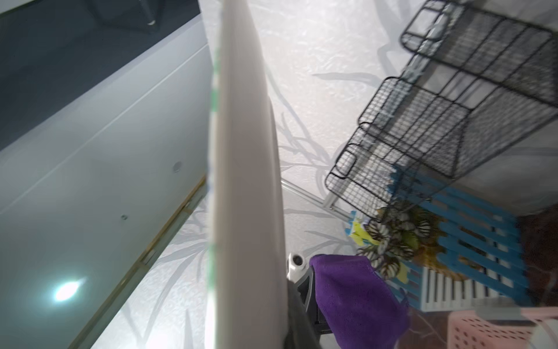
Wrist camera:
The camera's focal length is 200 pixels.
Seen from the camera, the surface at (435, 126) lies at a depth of 0.435 meters.
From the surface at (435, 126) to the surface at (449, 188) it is 0.177 meters.
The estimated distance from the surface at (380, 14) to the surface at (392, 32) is 0.039 meters.
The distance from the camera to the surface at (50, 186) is 1.297 meters.
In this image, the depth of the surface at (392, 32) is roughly 0.377 meters.
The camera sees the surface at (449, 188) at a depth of 0.505 meters.
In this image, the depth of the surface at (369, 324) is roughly 0.247 meters.
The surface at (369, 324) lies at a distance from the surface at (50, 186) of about 1.917 meters.
